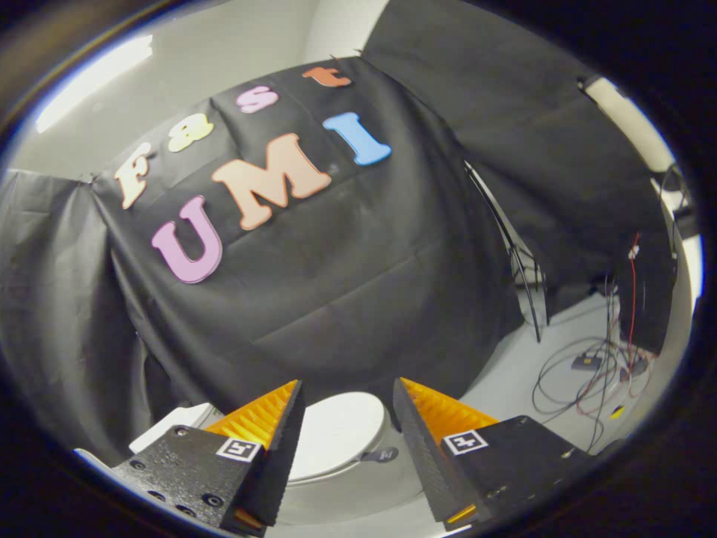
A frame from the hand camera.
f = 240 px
Where along the depth axis is point (241, 388), counting from the camera in metres?
Answer:
0.666 m
Is point (363, 342) less than 0.5 m out from the lens?
Answer:
no
Which is the more faraway one, point (464, 337) or point (279, 378)?
Answer:
point (464, 337)
Is point (364, 100) nearer than 0.5 m to the camera or not?
Answer:
no
